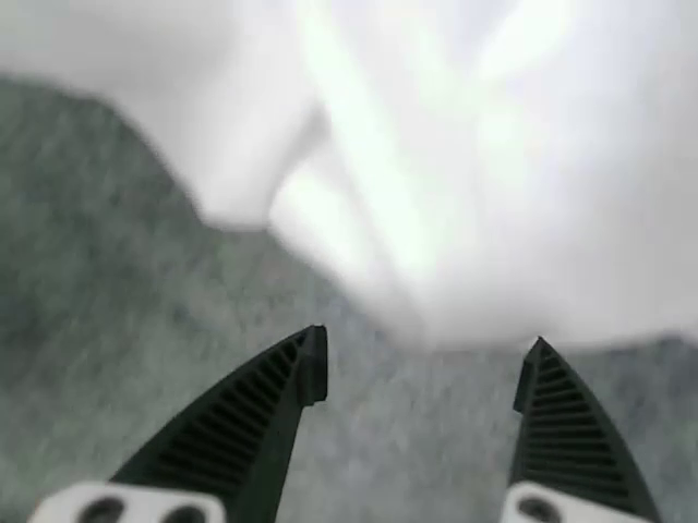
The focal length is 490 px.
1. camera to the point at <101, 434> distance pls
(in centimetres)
Close to 20.1cm.
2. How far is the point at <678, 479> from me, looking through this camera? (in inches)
Close to 8.0in.
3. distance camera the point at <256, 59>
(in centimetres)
About 13.5cm from the camera.
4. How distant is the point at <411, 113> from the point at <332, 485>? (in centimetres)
16.0cm or so.
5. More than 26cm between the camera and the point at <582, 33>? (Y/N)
N.
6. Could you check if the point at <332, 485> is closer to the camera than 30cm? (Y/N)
Y.
